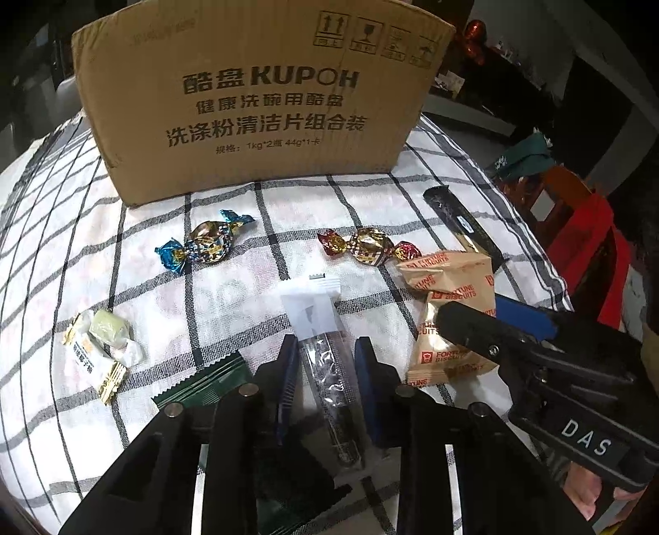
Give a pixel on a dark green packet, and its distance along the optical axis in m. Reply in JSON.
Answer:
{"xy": [206, 383], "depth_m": 0.102}

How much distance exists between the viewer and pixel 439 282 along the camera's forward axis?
0.418ft

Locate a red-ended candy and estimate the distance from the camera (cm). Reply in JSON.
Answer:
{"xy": [368, 247], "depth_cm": 14.9}

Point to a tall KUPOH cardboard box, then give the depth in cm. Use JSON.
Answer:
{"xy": [255, 103], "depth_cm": 11.9}

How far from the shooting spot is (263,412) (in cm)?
7.2

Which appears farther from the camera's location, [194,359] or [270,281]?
[270,281]

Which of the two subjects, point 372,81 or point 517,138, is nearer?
point 372,81

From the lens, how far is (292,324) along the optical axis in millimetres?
123

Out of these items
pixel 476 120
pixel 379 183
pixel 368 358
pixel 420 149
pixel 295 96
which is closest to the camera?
pixel 368 358

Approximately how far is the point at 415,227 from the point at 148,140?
0.200 meters

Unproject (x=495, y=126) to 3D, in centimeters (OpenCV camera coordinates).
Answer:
(200.9, -183.0, 209.9)

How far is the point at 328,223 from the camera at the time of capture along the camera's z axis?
0.563 ft

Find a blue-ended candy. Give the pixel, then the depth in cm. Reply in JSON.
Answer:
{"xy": [206, 247], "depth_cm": 13.4}

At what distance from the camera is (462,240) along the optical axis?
0.605 feet

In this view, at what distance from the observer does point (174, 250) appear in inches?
4.97

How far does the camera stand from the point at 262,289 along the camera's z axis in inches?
5.51

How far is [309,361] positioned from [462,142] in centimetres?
272.5

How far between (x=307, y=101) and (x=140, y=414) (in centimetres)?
20.3

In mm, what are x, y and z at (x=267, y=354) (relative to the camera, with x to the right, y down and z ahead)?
(-30, 38, 123)

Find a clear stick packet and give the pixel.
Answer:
[325,371]

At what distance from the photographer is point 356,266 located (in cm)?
15.9

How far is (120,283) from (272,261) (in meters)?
0.103

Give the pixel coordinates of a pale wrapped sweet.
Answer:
(109, 325)
